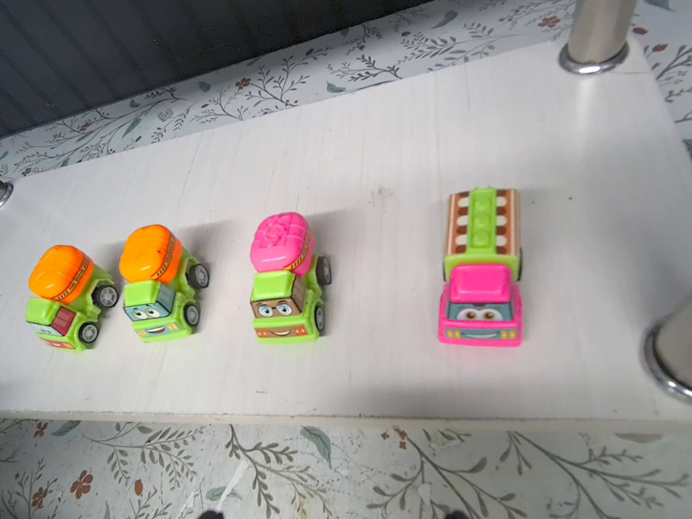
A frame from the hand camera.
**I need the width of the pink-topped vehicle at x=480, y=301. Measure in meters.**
~0.026 meters

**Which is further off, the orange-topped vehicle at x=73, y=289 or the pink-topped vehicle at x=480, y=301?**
The orange-topped vehicle

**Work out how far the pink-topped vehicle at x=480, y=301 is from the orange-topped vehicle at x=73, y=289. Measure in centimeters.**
~20.8 centimeters

